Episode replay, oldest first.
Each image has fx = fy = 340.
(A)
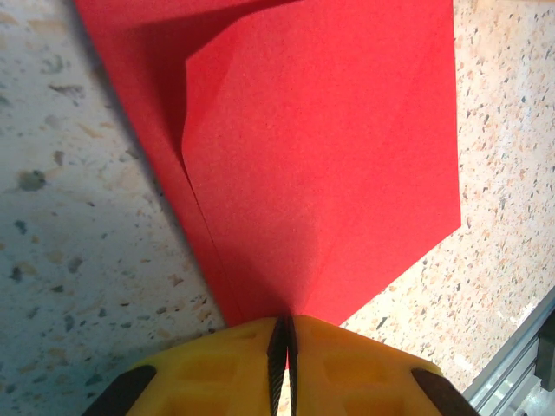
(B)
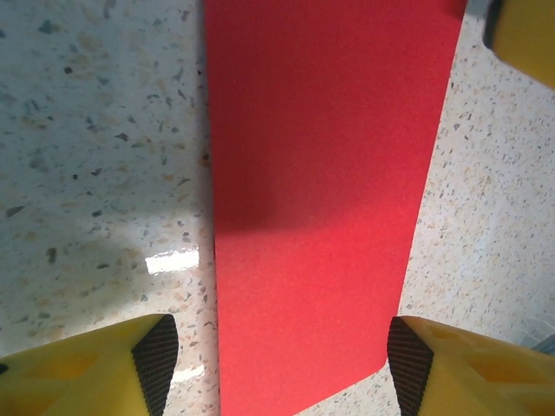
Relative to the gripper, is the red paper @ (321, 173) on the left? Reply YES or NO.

NO

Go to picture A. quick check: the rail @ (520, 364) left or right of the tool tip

Right

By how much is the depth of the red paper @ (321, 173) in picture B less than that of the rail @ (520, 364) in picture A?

10.4 centimetres

